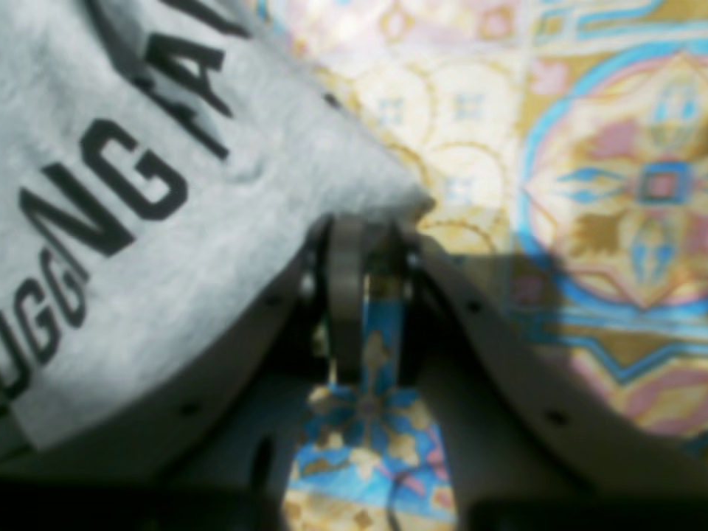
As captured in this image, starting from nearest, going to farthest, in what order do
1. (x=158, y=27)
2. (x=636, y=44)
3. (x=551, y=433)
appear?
(x=551, y=433)
(x=636, y=44)
(x=158, y=27)

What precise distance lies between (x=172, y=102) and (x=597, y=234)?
6.47 inches

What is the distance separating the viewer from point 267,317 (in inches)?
3.19

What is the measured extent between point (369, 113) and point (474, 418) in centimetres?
11.6

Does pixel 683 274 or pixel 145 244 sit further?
pixel 145 244

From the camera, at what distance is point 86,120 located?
0.557ft

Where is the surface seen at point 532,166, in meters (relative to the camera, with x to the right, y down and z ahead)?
(0.063, -0.035, 0.139)

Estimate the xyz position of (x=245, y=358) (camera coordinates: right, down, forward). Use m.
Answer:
(-0.018, 0.016, 0.069)

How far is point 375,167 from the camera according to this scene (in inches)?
5.62

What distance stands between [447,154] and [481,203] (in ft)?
0.071

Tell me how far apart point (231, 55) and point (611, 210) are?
0.479ft

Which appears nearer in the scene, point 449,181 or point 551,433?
point 551,433

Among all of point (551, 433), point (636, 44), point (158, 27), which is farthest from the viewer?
point (158, 27)

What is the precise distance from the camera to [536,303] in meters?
0.145

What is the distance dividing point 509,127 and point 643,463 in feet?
0.389

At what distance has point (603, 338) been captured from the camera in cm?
14.0

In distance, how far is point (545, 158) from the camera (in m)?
0.137

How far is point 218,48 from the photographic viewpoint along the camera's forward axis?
0.152 meters

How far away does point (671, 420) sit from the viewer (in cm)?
13.7

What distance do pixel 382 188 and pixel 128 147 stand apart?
0.347 ft

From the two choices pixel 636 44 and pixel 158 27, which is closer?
pixel 636 44

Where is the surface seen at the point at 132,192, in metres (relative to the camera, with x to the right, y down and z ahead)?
(-0.091, -0.030, 0.169)

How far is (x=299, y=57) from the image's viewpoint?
15.3cm
